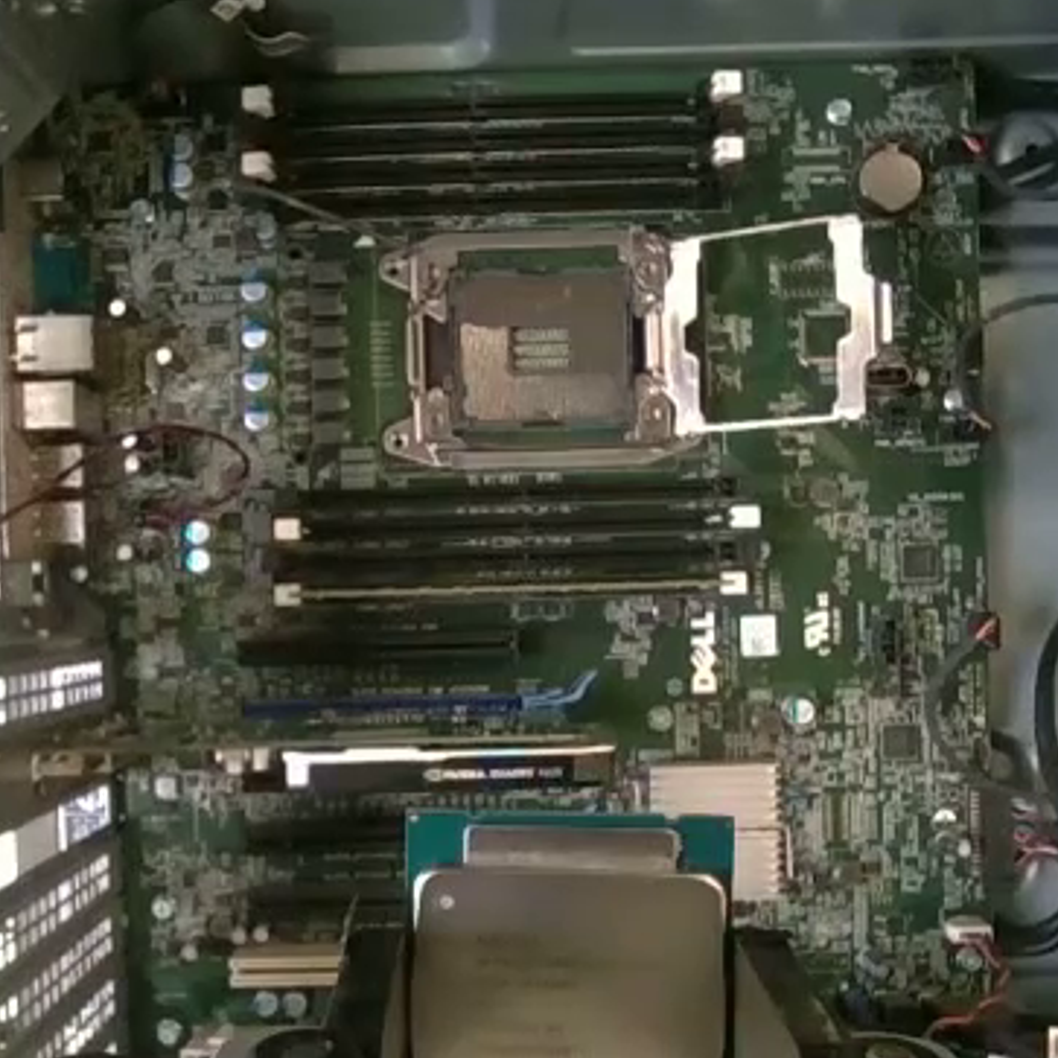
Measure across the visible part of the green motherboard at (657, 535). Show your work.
Actual size ≈ 29.1 cm
Endpoints: (94, 574), (981, 514)
Apparent size = √((981 − 94)² + (574 − 514)²) = 889 px
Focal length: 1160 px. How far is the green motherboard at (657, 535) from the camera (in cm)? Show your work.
Distance = focal length × actual size / apparent size = 1160 × 29.1 / 889 = 38.0 cm
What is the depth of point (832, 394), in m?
0.374
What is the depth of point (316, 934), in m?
0.377
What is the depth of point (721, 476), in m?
0.368
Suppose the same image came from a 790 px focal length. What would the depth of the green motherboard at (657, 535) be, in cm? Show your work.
Distance = focal length × actual size / apparent size = 790 × 29.1 / 889 = 25.9 cm
